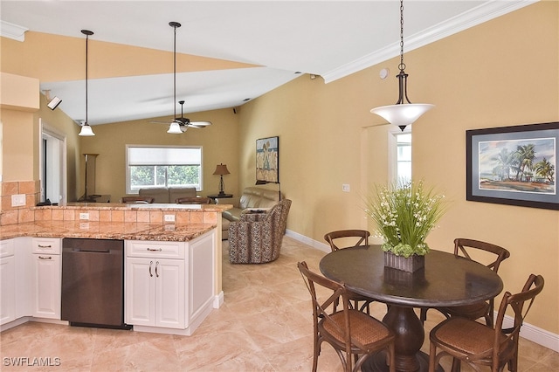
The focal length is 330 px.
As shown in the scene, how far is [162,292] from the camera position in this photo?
9.18ft

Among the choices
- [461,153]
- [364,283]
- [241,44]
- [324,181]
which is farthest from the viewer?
[324,181]

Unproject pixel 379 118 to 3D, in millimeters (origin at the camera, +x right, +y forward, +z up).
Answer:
(1347, 4379, 912)

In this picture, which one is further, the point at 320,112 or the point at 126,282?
the point at 320,112

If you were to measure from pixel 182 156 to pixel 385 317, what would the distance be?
7.52 meters

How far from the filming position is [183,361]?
246 cm

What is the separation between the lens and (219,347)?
267cm

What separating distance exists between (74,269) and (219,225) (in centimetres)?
135

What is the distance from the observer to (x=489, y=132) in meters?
3.03

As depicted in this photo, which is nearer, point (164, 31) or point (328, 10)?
point (328, 10)

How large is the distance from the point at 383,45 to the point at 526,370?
350 cm

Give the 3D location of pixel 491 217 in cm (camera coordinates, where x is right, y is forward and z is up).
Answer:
(200, 307, -30)

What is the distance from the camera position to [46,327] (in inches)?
117

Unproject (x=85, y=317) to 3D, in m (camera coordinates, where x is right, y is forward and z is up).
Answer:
(-1.72, 2.88, -1.16)

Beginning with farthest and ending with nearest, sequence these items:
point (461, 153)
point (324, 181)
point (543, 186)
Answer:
point (324, 181) → point (461, 153) → point (543, 186)

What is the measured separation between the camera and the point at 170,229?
304 cm

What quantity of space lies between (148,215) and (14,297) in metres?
1.30

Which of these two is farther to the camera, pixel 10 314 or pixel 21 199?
pixel 21 199

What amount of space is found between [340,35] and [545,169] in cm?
235

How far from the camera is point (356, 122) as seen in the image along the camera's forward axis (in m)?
4.79

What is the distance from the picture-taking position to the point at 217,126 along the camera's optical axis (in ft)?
30.2

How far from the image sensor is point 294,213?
665 centimetres

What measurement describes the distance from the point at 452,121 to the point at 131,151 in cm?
749
